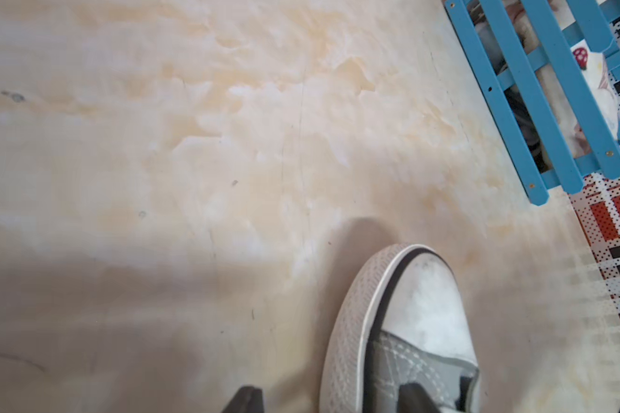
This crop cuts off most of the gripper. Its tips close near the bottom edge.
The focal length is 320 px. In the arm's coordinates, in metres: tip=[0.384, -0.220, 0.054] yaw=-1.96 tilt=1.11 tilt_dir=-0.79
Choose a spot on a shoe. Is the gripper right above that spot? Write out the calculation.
Shoe: pixel (399, 340)
Spot straight below the gripper: (261, 404)
Offset right in the picture: about 0.042 m
Offset up in the picture: about 0.022 m
Picture right, in the arm's axes = (cos(yaw), sin(yaw)) = (cos(-1.96), sin(-1.96)) = (-0.379, -0.925)
Picture up, in the arm's axes = (-sin(yaw), cos(yaw)) = (0.925, -0.379)
Move = offset right * picture right + offset up * picture up = 0.042 * (-0.379, -0.925) + 0.022 * (0.925, -0.379) = (0.004, -0.047) m
Goal = tip + move = (0.384, -0.220) + (0.004, -0.047) = (0.388, -0.267) m
Distance to move = sqrt(0.004^2 + (-0.047)^2) = 0.047 m
Lined up (within 0.02 m)? 0.047 >= 0.02, so no
